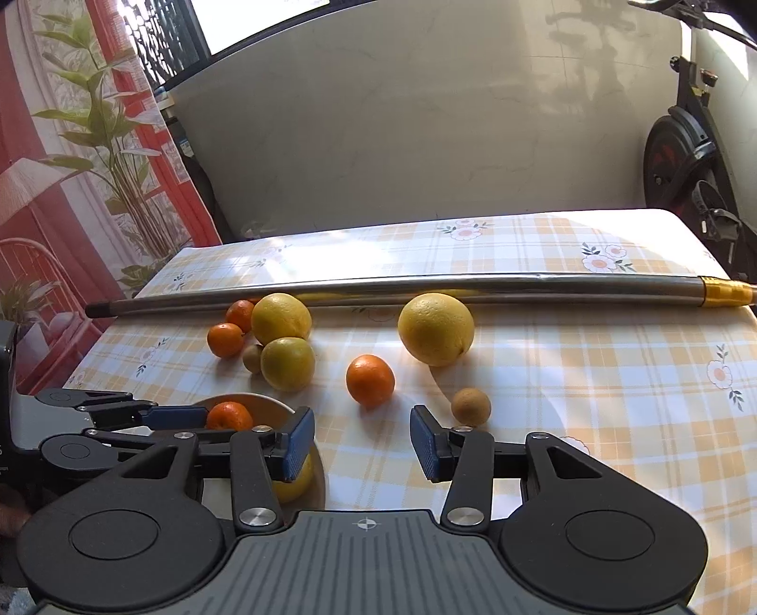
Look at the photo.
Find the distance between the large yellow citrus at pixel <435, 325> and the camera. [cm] 25.0
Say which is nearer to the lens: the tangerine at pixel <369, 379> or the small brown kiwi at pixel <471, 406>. small brown kiwi
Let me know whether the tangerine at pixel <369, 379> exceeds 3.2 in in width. No.
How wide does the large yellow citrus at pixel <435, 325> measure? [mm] 55
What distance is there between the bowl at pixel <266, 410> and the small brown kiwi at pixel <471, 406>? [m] 0.154
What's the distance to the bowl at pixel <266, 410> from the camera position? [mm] 265
